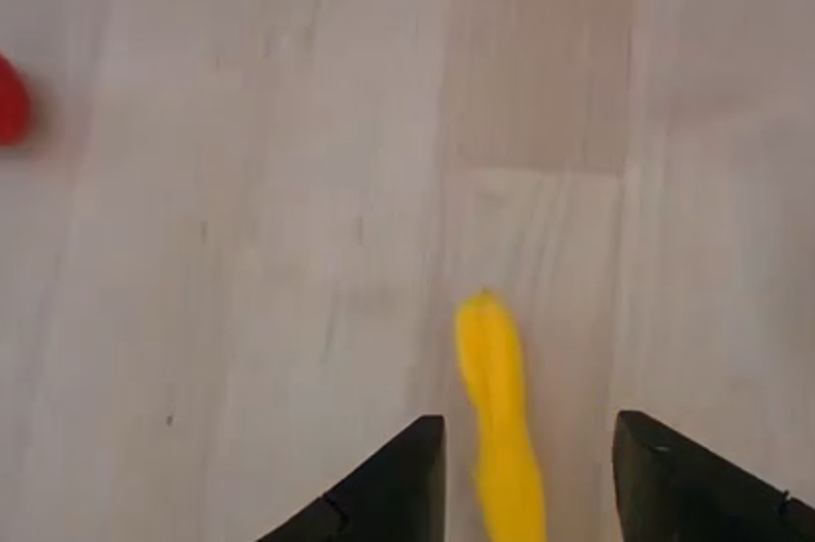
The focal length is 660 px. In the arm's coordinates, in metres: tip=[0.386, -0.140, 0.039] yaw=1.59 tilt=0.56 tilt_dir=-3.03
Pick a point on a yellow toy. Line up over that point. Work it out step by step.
Yellow toy: at (500, 447)
Spot straight below the gripper: (512, 452)
Error right in the image ≈ -0.002 m
Error up in the image ≈ 0.001 m
Image right, in the arm's axes = (cos(yaw), sin(yaw)) = (cos(1.59), sin(1.59)) = (-0.019, 1.000)
Image up, in the arm's axes = (-sin(yaw), cos(yaw)) = (-1.000, -0.019)
Move = error right × image right + error up × image up = -0.002 × (-0.019, 1.000) + 0.001 × (-1.000, -0.019) = (-0.001, -0.002) m
Goal = tip + move = (0.386, -0.140) + (-0.001, -0.002) = (0.385, -0.142) m
Length of the move = √((-0.001)² + (-0.002)²) = 0.002 m
Lined up to begin with (within 0.02 m)? 0.002 < 0.02, so yes
